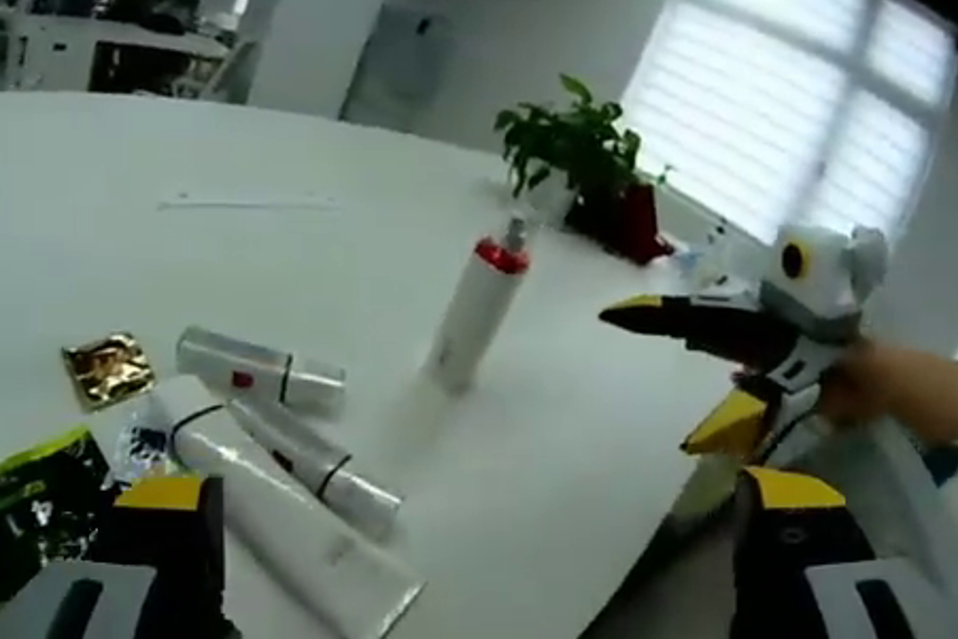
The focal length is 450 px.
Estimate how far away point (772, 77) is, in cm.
196.4
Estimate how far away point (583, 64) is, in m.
2.602
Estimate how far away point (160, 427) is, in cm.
21.4
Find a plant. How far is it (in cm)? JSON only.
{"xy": [578, 141], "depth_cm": 99.5}
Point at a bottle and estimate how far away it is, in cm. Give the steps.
Location: (498, 264)
Edges: (454, 289), (503, 314)
Apparent size = √((503 - 454)² + (314 - 289)²) = 55 px
Actual size ≈ 4.4 cm
Distance = focal length · actual size / apparent size = 450 · 4.4 / 55 = 36.0 cm
